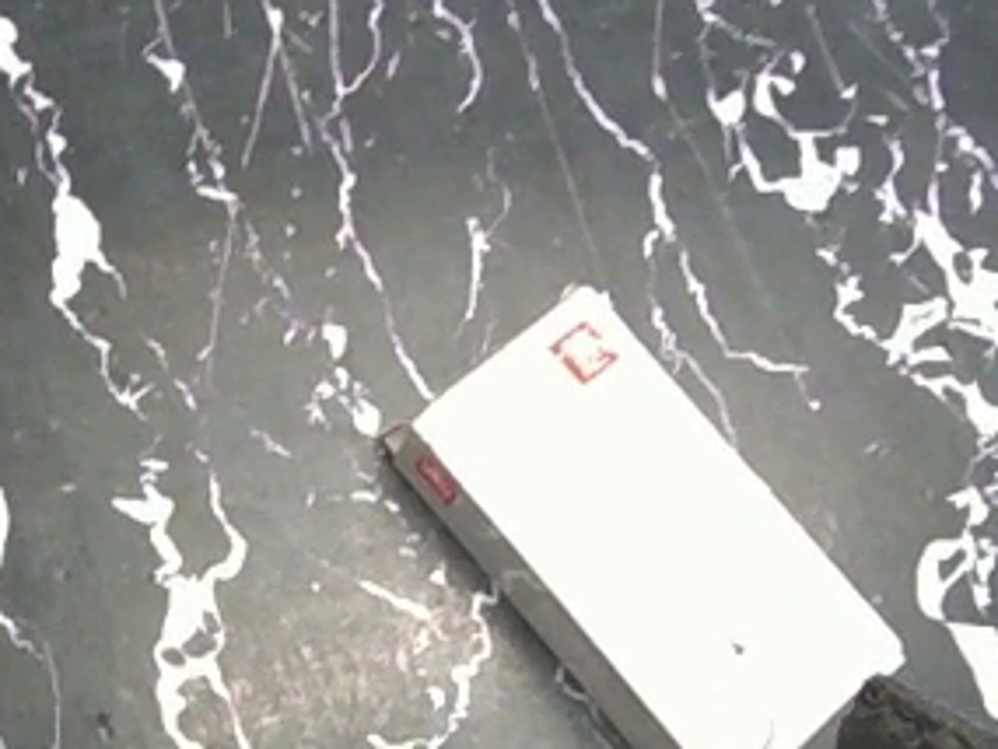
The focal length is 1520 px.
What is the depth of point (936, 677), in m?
0.370
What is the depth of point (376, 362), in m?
0.374
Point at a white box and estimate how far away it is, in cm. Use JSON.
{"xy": [569, 463], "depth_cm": 33.8}
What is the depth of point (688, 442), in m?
0.342
